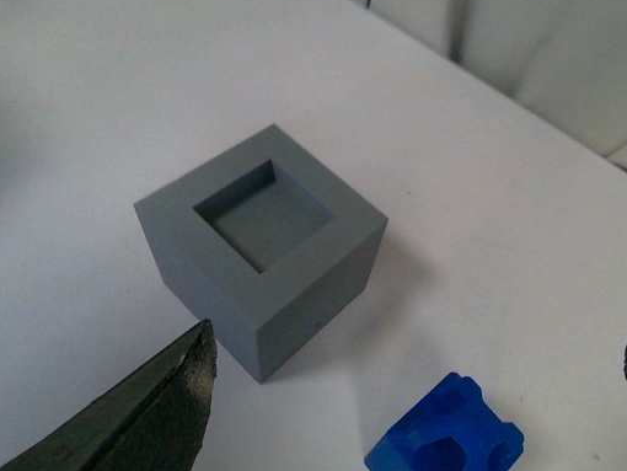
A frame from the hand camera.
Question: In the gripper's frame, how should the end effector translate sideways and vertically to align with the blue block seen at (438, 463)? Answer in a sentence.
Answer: The alignment correction needed for the blue block seen at (438, 463) in the gripper frame is 2.0 cm right and 12.2 cm down.

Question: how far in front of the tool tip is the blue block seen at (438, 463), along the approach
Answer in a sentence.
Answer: The blue block seen at (438, 463) lies ahead of the gripper tips, along the gripper axis, by 5.3 cm.

